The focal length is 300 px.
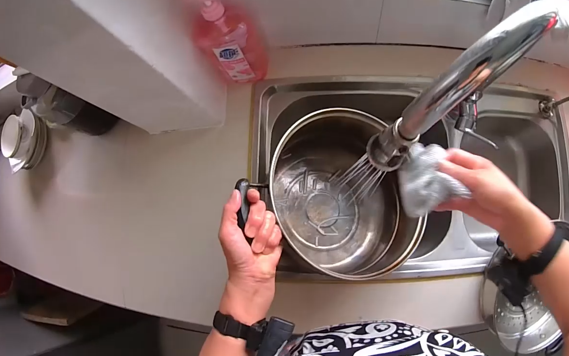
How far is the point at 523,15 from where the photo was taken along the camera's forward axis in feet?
0.471

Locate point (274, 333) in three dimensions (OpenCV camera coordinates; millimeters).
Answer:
(-13, 189, 326)

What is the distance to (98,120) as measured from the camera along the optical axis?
21.98 inches

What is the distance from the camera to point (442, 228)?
1.783 feet

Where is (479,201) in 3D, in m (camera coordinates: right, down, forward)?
(0.233, 0.029, 0.301)

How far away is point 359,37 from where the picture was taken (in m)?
0.549

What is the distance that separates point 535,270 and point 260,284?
0.348 m

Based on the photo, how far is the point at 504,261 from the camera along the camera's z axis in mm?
280

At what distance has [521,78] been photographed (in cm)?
50.7

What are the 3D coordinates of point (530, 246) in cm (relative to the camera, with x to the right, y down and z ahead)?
(28.0, 8.0, 24.8)

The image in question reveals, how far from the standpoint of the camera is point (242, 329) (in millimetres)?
336

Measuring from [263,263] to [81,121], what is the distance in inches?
20.82

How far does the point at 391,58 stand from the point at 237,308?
56.7cm

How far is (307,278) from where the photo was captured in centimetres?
65.7

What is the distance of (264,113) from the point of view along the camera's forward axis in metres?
0.595
